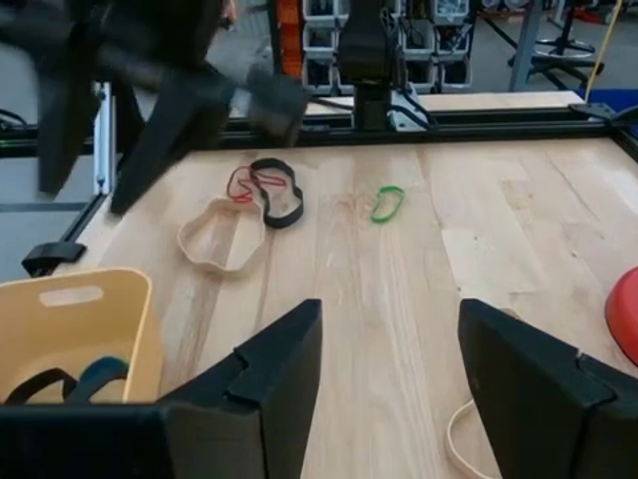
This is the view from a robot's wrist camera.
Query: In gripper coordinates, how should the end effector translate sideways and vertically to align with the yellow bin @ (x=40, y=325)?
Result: 10.1 inches to the left, 5.0 inches down.
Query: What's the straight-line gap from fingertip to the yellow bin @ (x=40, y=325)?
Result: Approximately 13.7 inches.
